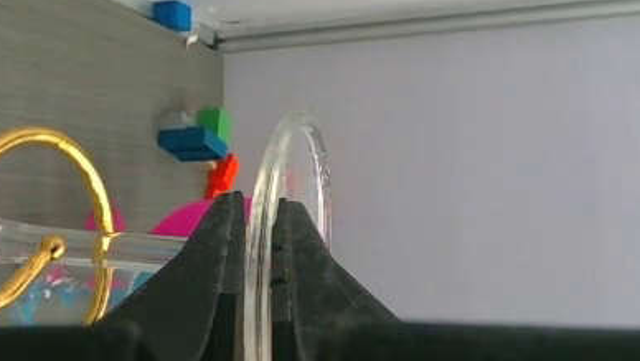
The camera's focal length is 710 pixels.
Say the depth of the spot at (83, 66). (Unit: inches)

27.9

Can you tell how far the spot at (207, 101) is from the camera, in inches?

38.5

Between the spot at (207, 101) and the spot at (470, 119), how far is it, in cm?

35.9

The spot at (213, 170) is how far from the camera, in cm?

98.8

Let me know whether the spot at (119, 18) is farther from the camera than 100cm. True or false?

false

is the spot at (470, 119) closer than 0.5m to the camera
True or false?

false

